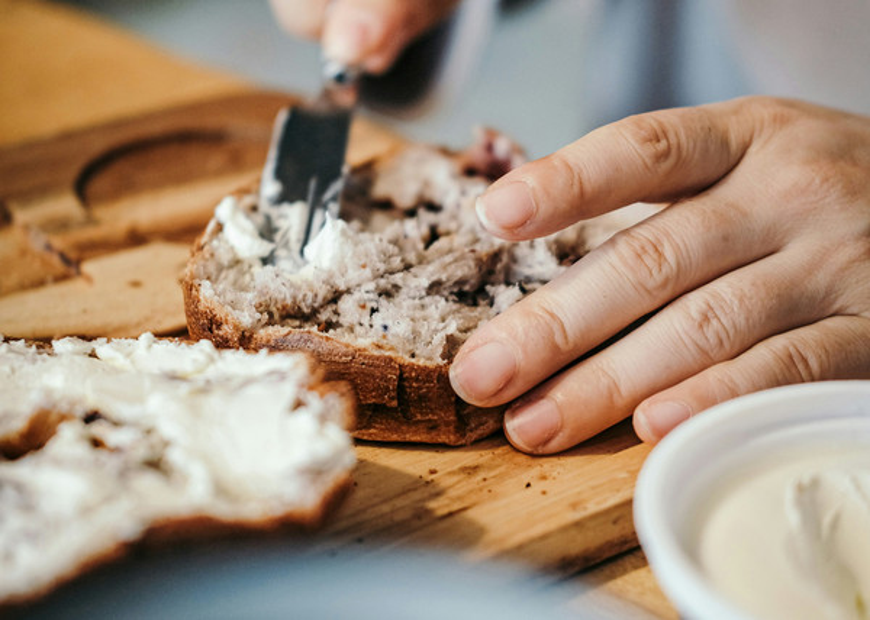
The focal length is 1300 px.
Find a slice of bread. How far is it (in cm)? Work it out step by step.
Location: (379, 283)
Edges: (187, 300), (609, 231)
Span in the image = √((609 − 187)² + (300 − 231)²) = 428 px
True span ≈ 10.1 cm
Depth = focal length × true span ÷ span in the image = 1300 × 10.1 ÷ 428 = 30.7 cm
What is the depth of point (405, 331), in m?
0.29
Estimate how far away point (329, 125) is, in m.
0.38
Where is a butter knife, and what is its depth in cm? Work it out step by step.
Location: (312, 151)
Edges: (284, 242), (337, 63)
Span in the image = √((337 − 284)² + (242 − 63)²) = 187 px
True span ≈ 5.2 cm
Depth = focal length × true span ÷ span in the image = 1300 × 5.2 ÷ 187 = 36.1 cm
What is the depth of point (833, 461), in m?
0.24
